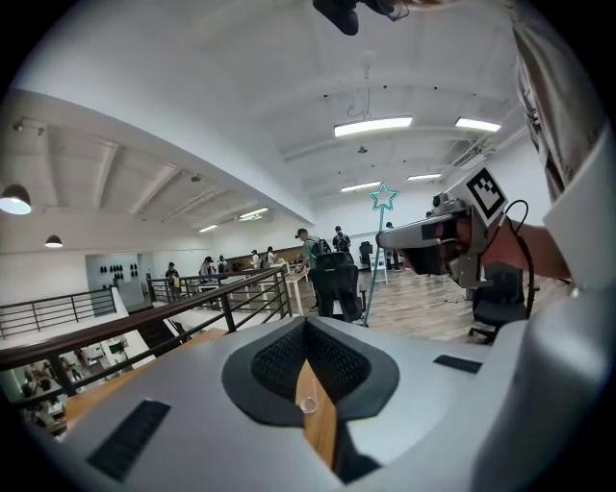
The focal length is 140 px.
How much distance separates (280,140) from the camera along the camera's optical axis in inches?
103.96

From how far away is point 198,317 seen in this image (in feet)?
9.156

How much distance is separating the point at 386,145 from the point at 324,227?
338.6 cm

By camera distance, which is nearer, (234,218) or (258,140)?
(258,140)

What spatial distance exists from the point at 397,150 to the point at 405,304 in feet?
12.579

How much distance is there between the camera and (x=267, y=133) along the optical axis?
2.373 metres

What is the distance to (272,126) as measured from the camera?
223.5cm

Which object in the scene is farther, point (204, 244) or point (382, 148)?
point (204, 244)

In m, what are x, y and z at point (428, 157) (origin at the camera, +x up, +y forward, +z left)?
(2.817, 3.355, -3.858)

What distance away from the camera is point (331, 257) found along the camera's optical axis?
1384 millimetres

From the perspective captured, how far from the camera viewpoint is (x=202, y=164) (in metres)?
1.072

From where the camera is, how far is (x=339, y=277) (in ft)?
4.605

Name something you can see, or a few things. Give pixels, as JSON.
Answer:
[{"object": "cup", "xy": [306, 405]}]

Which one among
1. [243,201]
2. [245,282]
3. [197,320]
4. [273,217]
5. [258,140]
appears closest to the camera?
[245,282]

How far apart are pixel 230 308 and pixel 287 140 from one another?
3206 mm

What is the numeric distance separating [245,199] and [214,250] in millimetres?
3050

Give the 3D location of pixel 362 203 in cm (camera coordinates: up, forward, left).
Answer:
(161.2, 515.8, -209.7)

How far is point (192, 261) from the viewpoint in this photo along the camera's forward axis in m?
5.430
